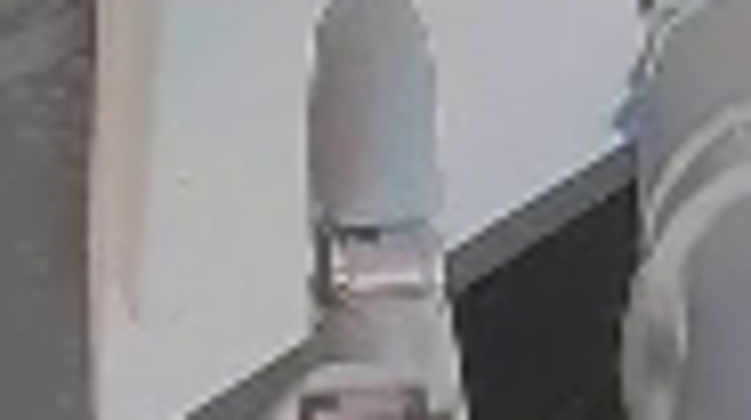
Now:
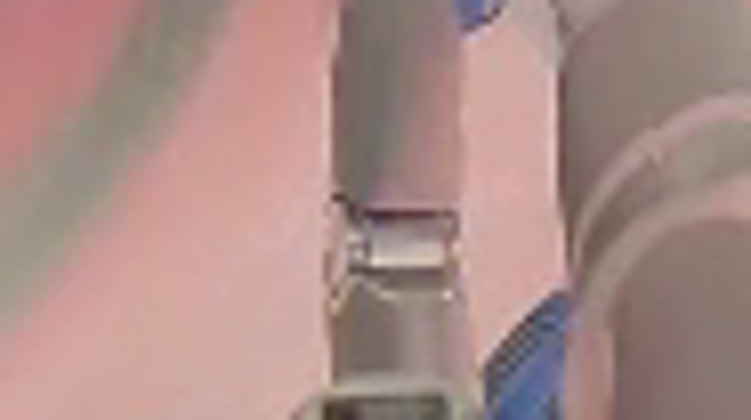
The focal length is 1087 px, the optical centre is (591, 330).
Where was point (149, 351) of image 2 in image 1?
out of view
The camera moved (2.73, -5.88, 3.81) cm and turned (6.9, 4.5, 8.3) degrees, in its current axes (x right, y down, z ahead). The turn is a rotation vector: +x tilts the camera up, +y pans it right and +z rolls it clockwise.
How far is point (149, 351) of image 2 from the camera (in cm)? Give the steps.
Same point in image 1: out of view, so can't triangulate
Depth by eye ~ 17.0 cm
